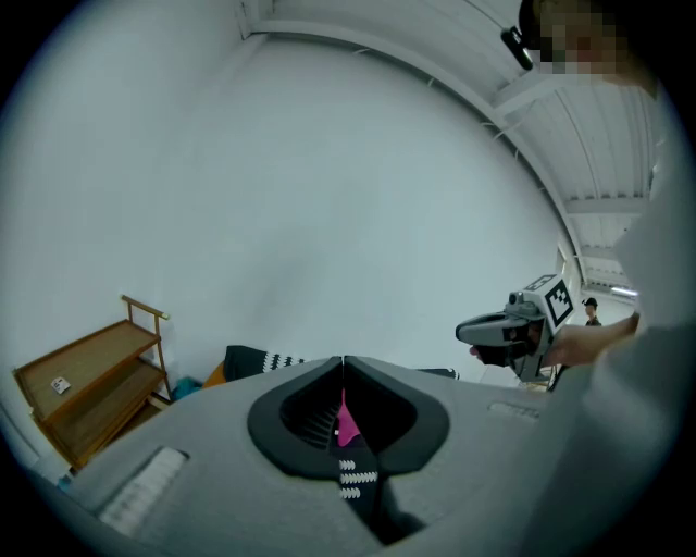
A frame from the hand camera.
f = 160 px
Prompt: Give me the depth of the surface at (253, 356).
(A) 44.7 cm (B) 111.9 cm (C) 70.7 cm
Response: (C)

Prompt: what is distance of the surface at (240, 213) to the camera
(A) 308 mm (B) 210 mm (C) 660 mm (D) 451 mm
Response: (C)

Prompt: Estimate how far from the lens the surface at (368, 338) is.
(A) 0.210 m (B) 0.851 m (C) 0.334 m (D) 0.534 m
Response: (B)

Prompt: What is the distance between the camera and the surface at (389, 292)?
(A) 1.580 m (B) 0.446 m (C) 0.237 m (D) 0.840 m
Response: (D)

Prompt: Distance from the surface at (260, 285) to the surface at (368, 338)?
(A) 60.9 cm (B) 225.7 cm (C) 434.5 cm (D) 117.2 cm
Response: (A)

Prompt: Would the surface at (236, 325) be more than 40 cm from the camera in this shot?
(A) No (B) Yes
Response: (B)

